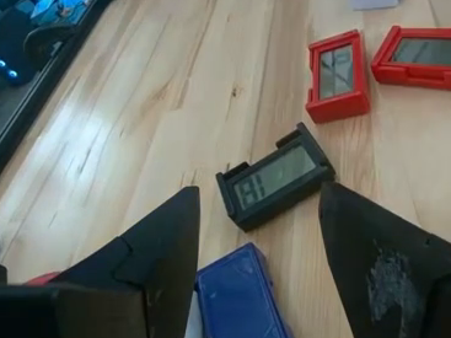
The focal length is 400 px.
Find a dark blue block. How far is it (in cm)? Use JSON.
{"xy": [240, 311], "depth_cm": 17.6}
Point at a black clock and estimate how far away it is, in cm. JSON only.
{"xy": [264, 187], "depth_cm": 22.1}
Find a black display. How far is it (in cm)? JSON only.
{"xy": [419, 51], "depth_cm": 22.7}
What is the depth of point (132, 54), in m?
0.472
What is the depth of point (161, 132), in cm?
33.1
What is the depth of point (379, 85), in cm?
24.2
